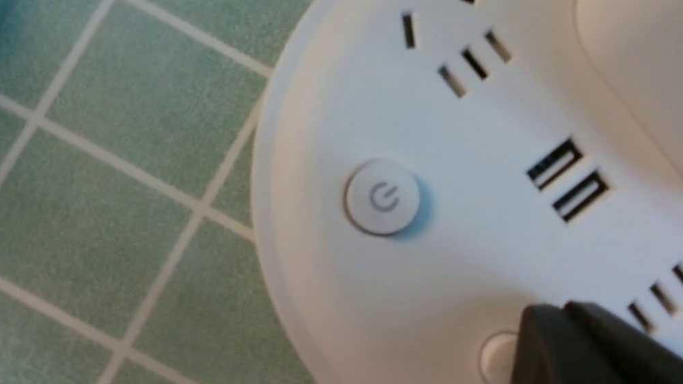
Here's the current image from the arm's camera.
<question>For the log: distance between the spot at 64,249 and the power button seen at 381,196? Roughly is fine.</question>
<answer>About 3 inches.</answer>
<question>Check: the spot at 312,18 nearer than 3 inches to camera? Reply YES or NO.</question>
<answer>NO.</answer>
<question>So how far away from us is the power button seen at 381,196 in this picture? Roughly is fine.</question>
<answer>About 5 inches.</answer>
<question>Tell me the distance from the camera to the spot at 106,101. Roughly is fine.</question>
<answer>About 6 inches.</answer>
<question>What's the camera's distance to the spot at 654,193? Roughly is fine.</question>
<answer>About 5 inches.</answer>
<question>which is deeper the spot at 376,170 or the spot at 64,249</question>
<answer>The spot at 64,249.</answer>
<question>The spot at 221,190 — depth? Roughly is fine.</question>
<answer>About 6 inches.</answer>
